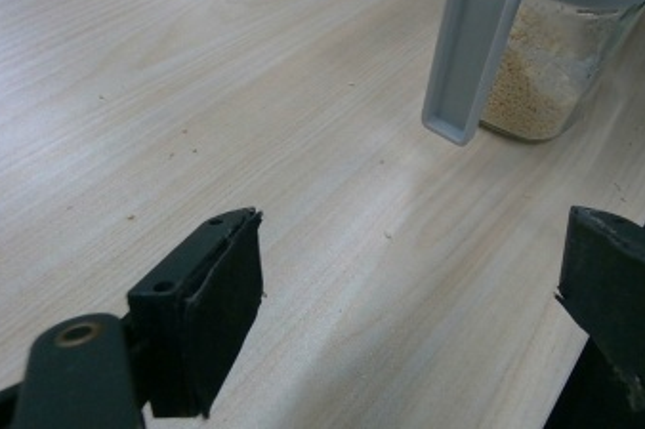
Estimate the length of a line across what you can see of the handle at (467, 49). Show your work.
Actual span ≈ 2.2 cm
Edges: (437, 39), (499, 60)
Apparent span = √((499 − 437)² + (60 − 39)²) = 65 px
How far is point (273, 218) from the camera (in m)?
0.167
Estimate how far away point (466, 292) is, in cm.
15.3
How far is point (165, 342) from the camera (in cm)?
6.3
